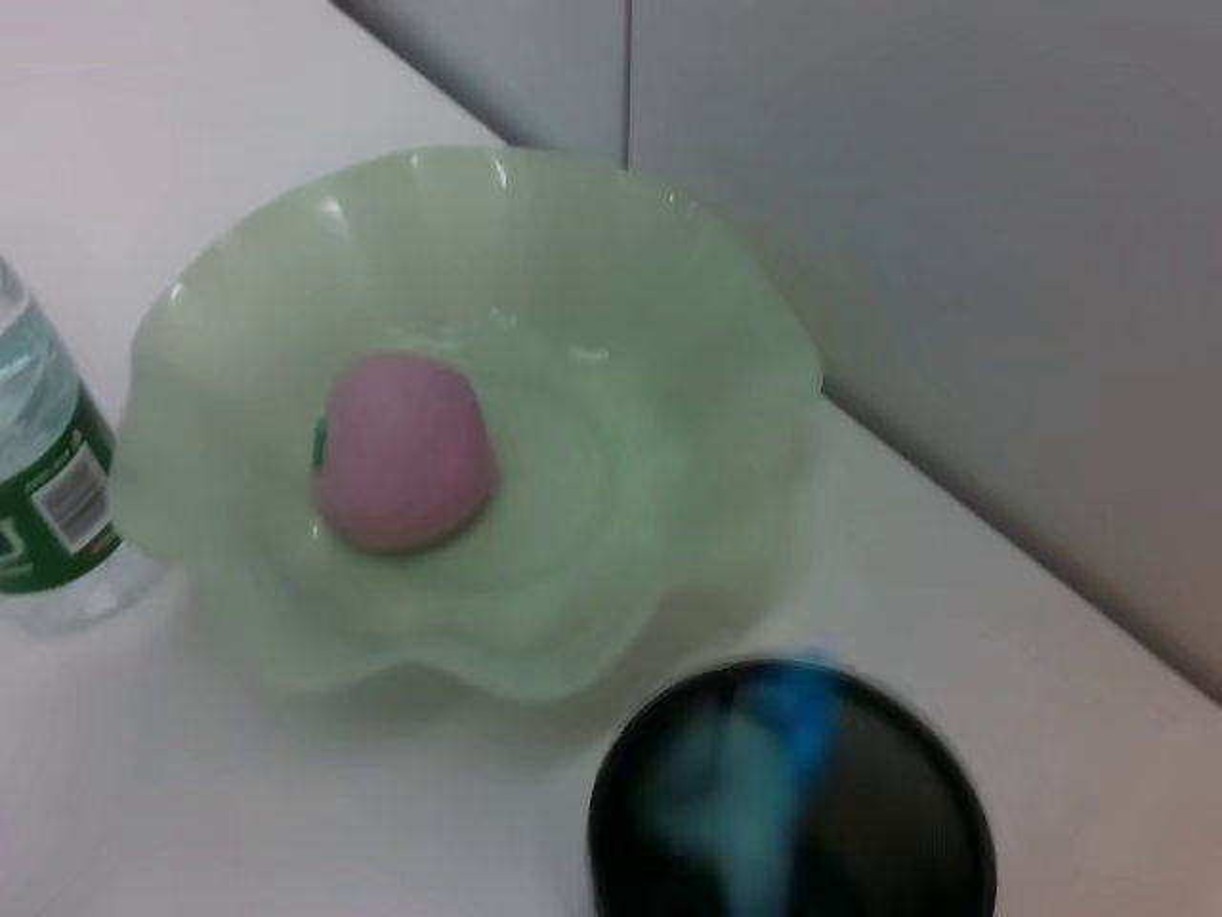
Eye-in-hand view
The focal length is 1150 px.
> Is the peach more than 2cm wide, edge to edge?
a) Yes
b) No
a
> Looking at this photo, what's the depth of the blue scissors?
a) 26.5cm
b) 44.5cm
a
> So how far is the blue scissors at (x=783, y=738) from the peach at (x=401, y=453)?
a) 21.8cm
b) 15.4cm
b
